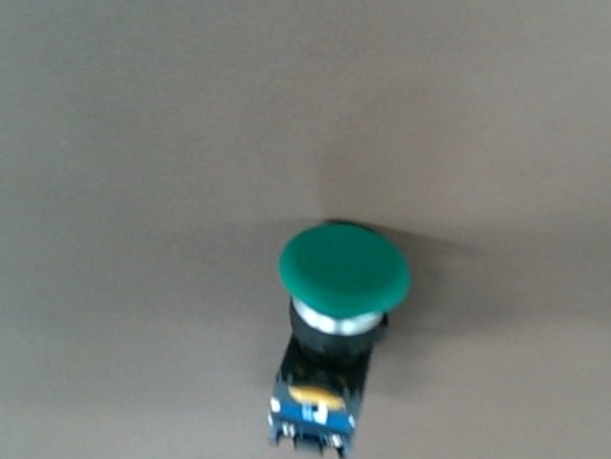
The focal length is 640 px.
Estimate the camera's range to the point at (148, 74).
Around 18.7 centimeters.
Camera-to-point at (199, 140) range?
Roughly 19.6 centimeters from the viewpoint.
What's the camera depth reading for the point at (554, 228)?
I'd estimate 18.7 centimeters.
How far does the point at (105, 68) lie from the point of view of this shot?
The camera is 18.9 centimeters from the point at (105, 68).
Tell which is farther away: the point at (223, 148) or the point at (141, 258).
That would be the point at (141, 258).
